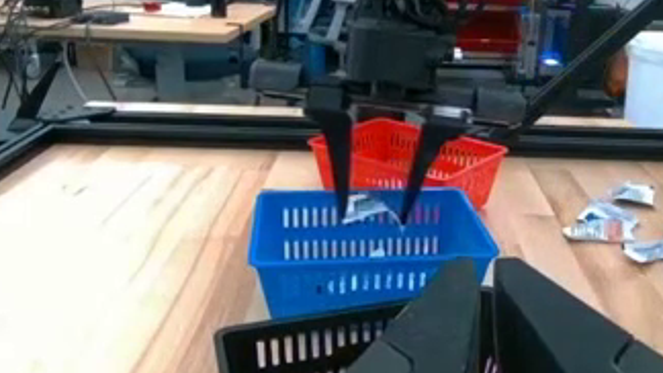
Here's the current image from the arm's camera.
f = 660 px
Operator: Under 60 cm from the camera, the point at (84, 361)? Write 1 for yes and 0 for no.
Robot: 1
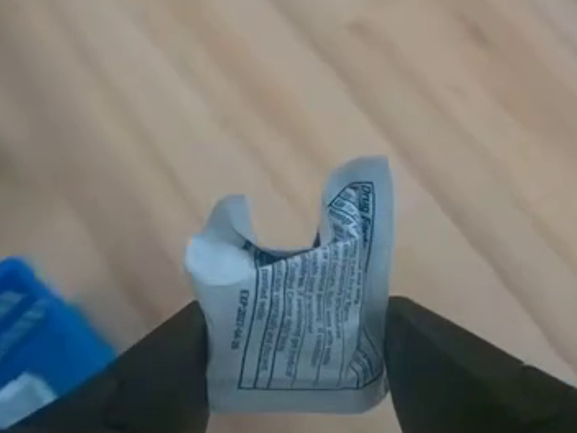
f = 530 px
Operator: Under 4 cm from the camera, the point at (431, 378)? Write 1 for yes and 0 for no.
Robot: 0
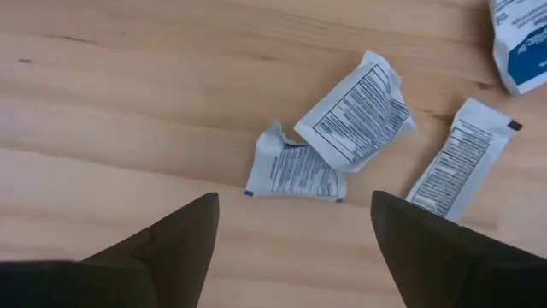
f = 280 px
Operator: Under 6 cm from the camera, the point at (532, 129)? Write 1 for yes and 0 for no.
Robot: 0
